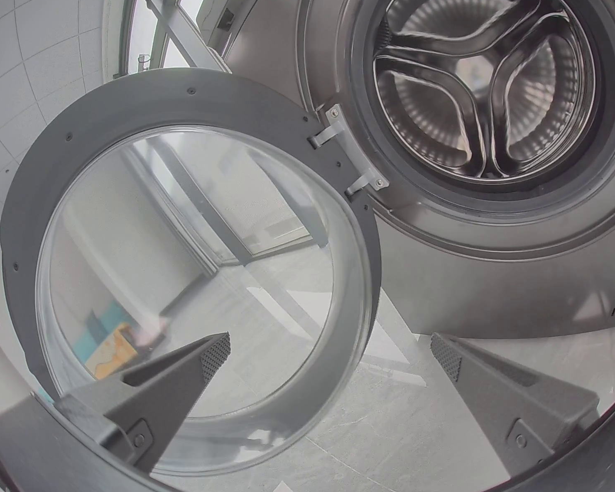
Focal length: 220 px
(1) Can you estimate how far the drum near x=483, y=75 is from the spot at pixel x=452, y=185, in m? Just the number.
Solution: 0.289
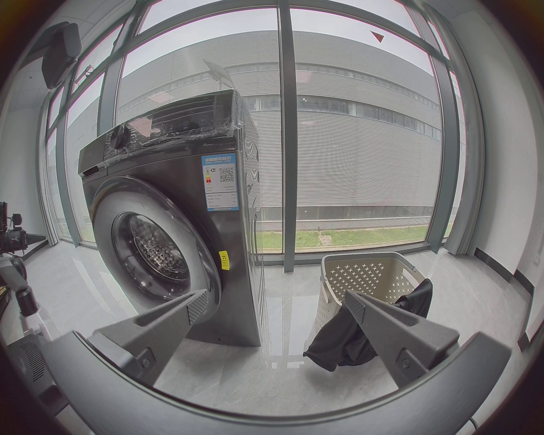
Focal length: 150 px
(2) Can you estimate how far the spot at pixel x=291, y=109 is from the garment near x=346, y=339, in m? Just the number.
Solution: 0.942
